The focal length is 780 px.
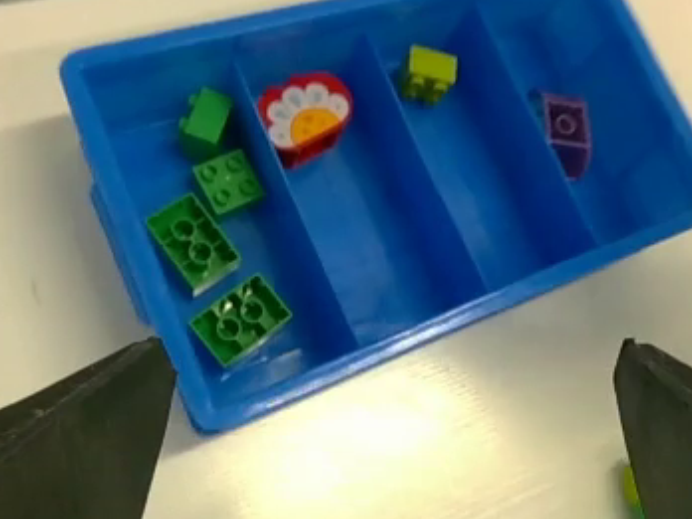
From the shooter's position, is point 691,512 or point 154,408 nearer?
point 691,512

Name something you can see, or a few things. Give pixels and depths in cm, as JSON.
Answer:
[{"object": "tray", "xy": [450, 315], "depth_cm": 39.9}, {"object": "yellow brick", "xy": [432, 72], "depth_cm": 49.6}]

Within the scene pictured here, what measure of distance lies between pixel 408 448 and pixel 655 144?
0.832 ft

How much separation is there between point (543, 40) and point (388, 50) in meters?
0.130

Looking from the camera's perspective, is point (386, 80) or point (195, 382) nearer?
point (195, 382)

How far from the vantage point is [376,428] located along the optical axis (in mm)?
453

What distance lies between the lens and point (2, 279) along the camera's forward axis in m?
0.431

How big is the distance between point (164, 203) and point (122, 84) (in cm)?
7.2

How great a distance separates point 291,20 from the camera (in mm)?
426

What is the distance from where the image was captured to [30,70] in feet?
1.542

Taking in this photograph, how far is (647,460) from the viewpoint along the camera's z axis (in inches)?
4.95

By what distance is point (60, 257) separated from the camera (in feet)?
1.449

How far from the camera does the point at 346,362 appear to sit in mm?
377

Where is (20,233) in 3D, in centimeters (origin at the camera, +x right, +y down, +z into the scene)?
(-17.5, -1.4, 44.1)

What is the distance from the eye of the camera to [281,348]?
1.471 feet

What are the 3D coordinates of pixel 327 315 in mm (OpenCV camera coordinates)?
(-10, 31, 432)

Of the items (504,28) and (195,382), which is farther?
(504,28)
